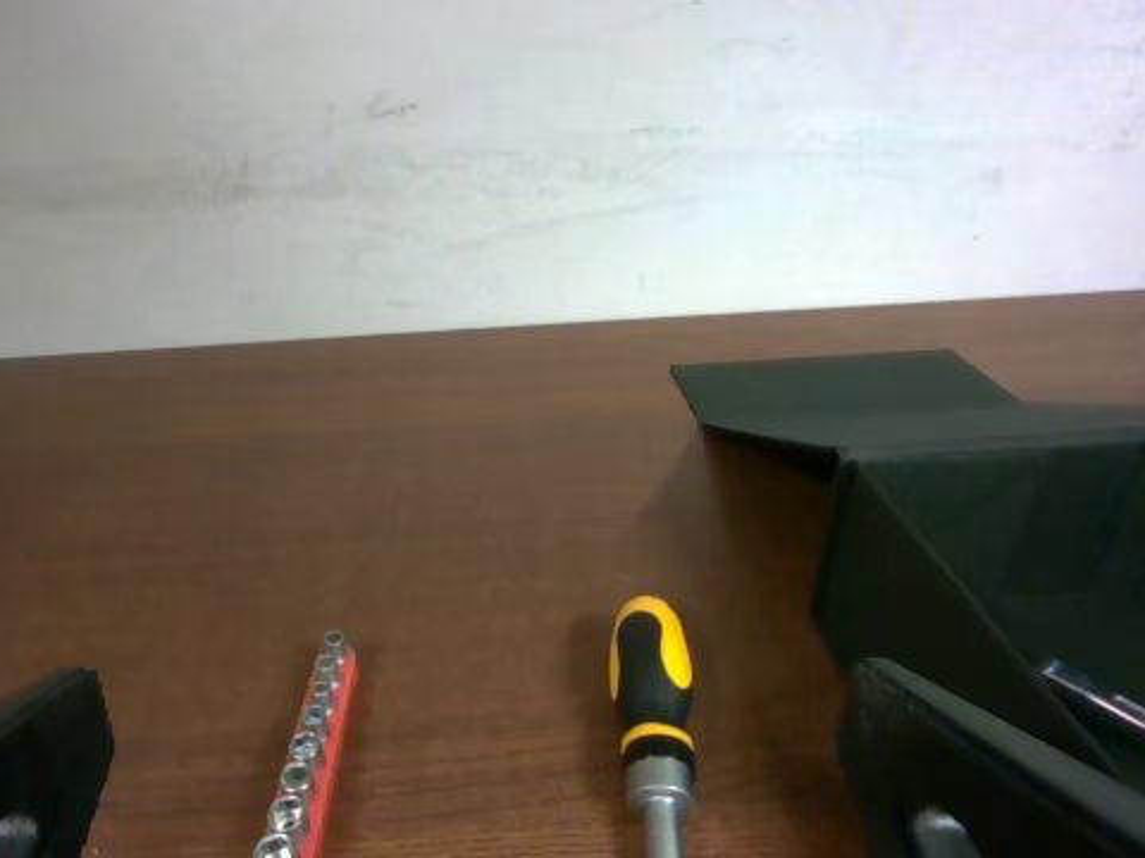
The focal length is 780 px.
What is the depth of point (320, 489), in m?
0.437
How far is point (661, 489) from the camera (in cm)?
42.5
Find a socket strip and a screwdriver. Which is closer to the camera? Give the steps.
Socket strip: at (311, 773), depth ≈ 25.8 cm
Screwdriver: at (650, 647), depth ≈ 28.9 cm
Comparison: 25.8 < 28.9
Closer to the camera: socket strip
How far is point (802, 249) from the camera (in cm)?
60.4
